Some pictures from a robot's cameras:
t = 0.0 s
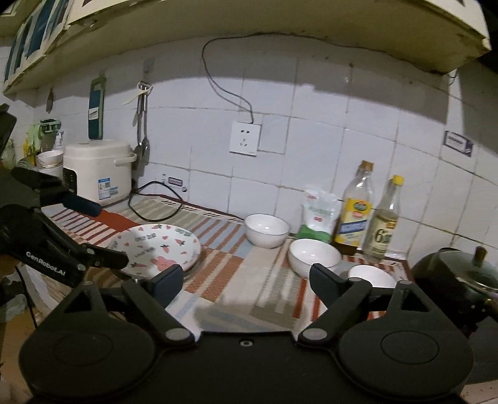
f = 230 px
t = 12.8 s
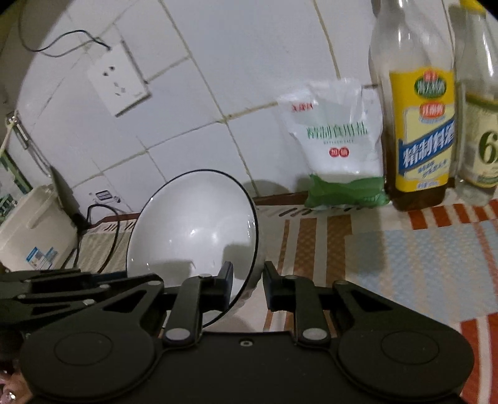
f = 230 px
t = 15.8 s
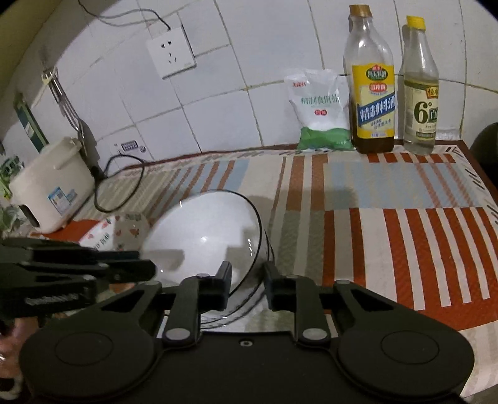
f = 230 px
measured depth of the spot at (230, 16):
29.3 cm
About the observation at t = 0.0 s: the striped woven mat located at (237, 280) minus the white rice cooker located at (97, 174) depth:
-14.2 cm
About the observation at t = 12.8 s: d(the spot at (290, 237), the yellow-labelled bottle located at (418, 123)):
19.0 cm
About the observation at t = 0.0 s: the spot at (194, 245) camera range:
48.8 cm
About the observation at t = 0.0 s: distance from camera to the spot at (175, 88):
66.8 cm
